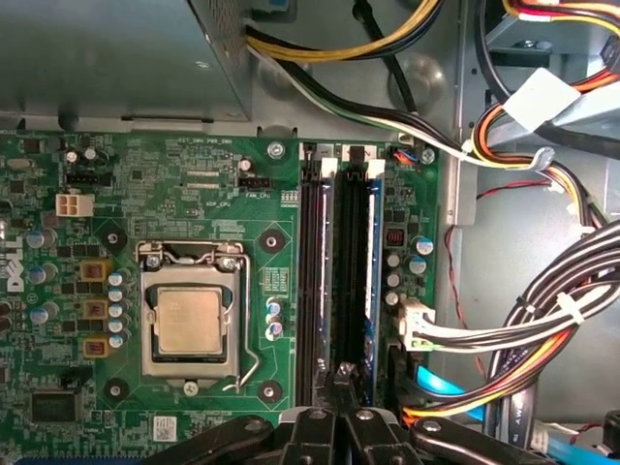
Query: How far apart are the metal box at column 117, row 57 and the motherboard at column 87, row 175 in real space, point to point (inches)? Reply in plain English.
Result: Somewhere around 3.5 inches.
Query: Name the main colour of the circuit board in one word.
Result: Green
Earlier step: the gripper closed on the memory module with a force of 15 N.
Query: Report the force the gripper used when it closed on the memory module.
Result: 15 N
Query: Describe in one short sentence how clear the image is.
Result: The image is fairly clear, though a little soft and grainy.
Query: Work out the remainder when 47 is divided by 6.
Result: The remainder is 5
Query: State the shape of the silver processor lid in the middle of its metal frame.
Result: Roughly square
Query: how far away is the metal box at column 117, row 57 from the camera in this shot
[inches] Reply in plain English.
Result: The depth is 4.3 inches.
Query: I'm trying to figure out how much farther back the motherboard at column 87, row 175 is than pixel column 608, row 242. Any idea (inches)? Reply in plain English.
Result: Roughly 1.8 inches farther from the camera.
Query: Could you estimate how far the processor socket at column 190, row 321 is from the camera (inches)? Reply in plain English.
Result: Close to 7.1 inches.
